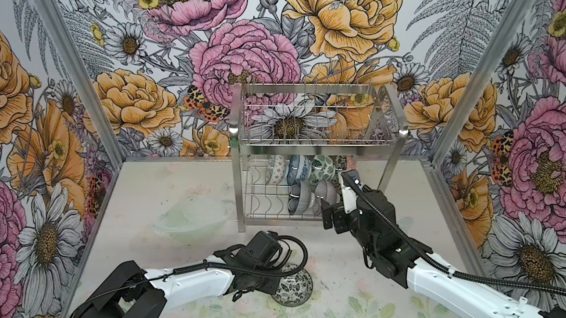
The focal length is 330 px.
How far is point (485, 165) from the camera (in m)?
1.023
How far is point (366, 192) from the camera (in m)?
0.654
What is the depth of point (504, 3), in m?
0.869
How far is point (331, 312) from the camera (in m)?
0.878
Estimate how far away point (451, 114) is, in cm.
113.3
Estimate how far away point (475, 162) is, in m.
1.067
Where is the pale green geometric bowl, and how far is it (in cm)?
(276, 161), 104.0 cm
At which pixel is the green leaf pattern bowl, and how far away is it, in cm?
(324, 168), 104.3 cm
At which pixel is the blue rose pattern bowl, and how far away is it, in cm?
(292, 162), 114.4 cm
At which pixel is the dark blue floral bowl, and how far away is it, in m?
(293, 189), 1.061 m
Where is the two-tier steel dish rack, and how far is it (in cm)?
(293, 141), 122.1 cm
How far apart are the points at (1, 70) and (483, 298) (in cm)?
99.2
